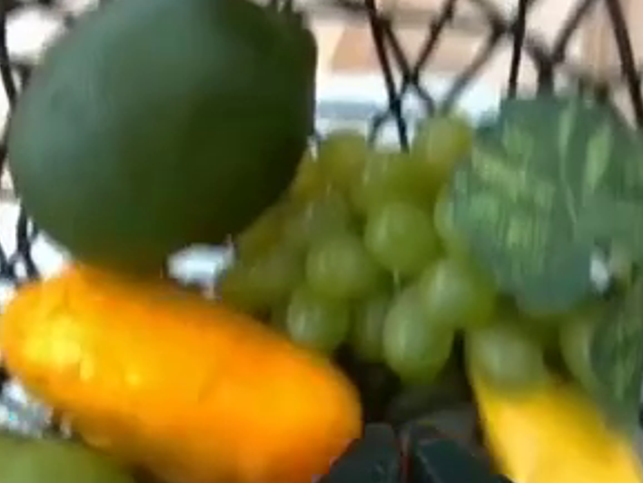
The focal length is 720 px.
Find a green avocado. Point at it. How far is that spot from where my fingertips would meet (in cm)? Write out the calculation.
Where the fingertips would meet: at (402, 455), depth ~ 11.0 cm
Green avocado: at (163, 110), depth ~ 16.2 cm
Ahead = object depth - fingertip depth = 16.2 - 11.0 = 5.2 cm
Right of the fingertips ~ -4.9 cm
Down from the fingertips ~ -6.8 cm
Total distance = sqrt(ahead**2 + right**2 + down**2) = sqrt(5.2**2 + (-4.9)**2 + (-6.8)**2) = 9.9 cm
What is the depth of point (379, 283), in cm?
17.9
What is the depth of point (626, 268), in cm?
15.3
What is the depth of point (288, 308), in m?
0.189
